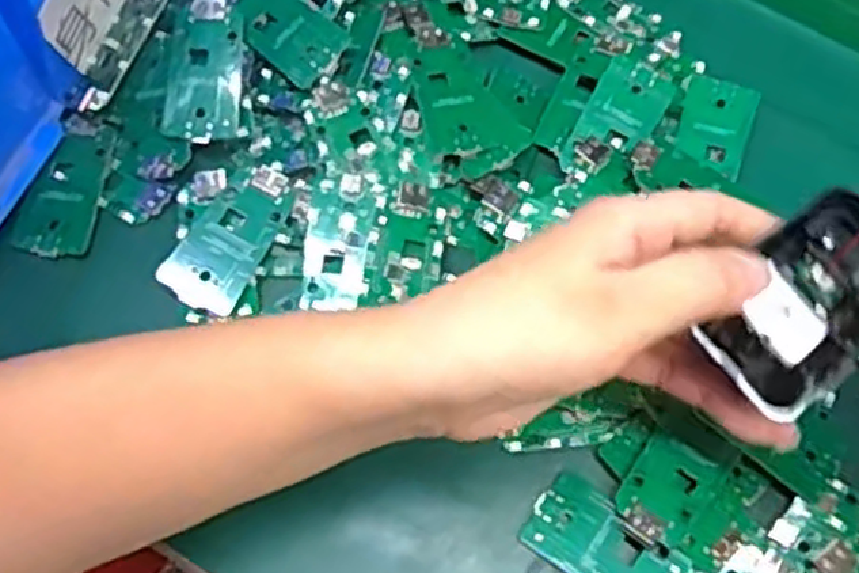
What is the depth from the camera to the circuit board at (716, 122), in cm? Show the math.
Edge pixels: (727, 81), (703, 163)
Actual span across the line of sight ~ 3.9 cm
Span in pixels = sqrt((727 - 703)**2 + (163 - 81)**2) = 85 px
Focal length ~ 920 px
Depth = focal length * actual span / span in pixels = 920 * 3.9 / 85 = 42.2 cm
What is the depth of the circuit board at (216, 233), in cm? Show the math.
Edge pixels: (283, 174), (184, 304)
Actual span across the line of sight ~ 6.6 cm
Span in pixels = sqrt((283 - 184)**2 + (304 - 174)**2) = 163 px
Depth = focal length * actual span / span in pixels = 920 * 6.6 / 163 = 37.3 cm
